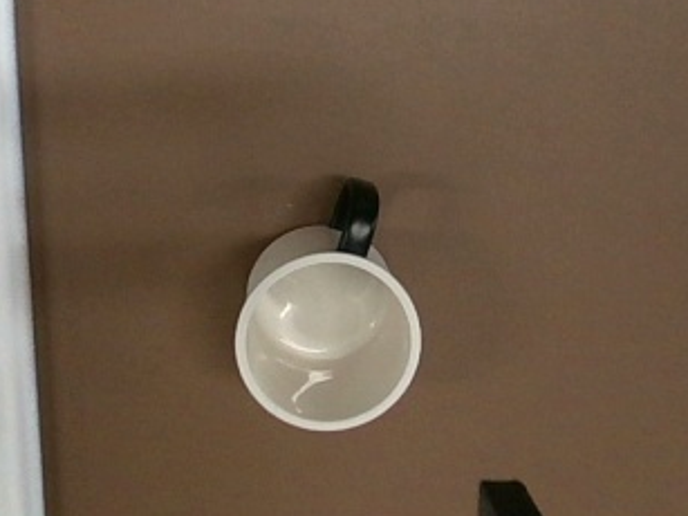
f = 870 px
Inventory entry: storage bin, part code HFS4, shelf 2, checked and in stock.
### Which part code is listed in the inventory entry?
HFS4

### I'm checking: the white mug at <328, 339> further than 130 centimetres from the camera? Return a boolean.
False

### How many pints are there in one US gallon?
8 pints

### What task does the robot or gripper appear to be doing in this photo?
It seems to be approaching a mug, perhaps to pick it up.

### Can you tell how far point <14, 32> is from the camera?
It's roughly 48.1 centimetres from the lens.

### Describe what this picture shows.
An empty white mug with a black handle is seen from above on a plain brown surface, with a pale strip along the left edge and a dark object at the bottom edge.

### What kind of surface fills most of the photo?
A plain brown surface

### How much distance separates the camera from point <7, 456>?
That's 54.6 centimetres.

